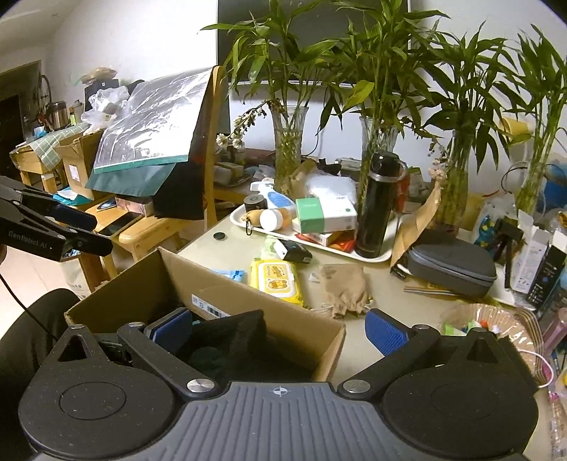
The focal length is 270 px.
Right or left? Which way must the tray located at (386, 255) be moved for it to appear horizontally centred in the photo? left
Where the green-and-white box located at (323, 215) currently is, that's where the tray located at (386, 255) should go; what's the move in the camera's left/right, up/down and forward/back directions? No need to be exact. 0.15 m left; 0.09 m up; 0.00 m forward
